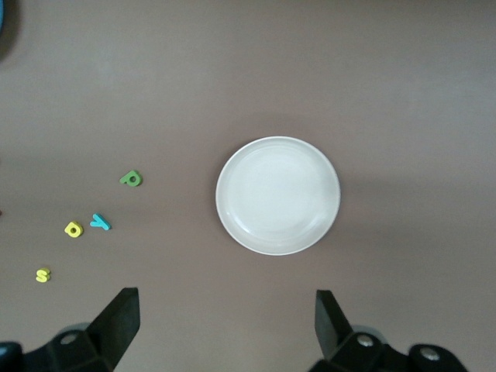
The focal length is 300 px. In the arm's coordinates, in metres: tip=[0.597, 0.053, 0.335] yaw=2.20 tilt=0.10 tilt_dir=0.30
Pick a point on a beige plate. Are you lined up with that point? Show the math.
Beige plate: at (277, 194)
Where the gripper would land: (248, 179)
Gap right in the picture ≈ 0.049 m
Gap up in the picture ≈ -0.026 m
Picture right, in the arm's axes = (cos(yaw), sin(yaw)) = (cos(2.20), sin(2.20)) = (-0.589, 0.808)
Picture up, in the arm's axes = (-sin(yaw), cos(yaw)) = (-0.808, -0.589)
Move = gap right × picture right + gap up × picture up = 0.049 × (-0.589, 0.808) + (-0.026) × (-0.808, -0.589) = (-0.008, 0.055) m
Target = tip + move = (0.597, 0.053) + (-0.008, 0.055) = (0.589, 0.108) m
Length of the move = √((-0.008)² + 0.055²) = 0.056 m
Lined up (within 0.02 m)? 0.056 ≥ 0.02, so no
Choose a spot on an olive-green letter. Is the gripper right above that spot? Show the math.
Olive-green letter: at (131, 178)
Where the gripper would land: (248, 179)
Gap right in the picture ≈ -0.198 m
Gap up in the picture ≈ 0.002 m
Picture right, in the arm's axes = (cos(yaw), sin(yaw)) = (cos(2.20), sin(2.20)) = (-0.589, 0.808)
Picture up, in the arm's axes = (-sin(yaw), cos(yaw)) = (-0.808, -0.589)
Move = gap right × picture right + gap up × picture up = -0.198 × (-0.589, 0.808) + 0.002 × (-0.808, -0.589) = (0.115, -0.161) m
Target = tip + move = (0.597, 0.053) + (0.115, -0.161) = (0.712, -0.108) m
Length of the move = √(0.115² + (-0.161)²) = 0.198 m
Lined up (within 0.02 m)? 0.198 ≥ 0.02, so no
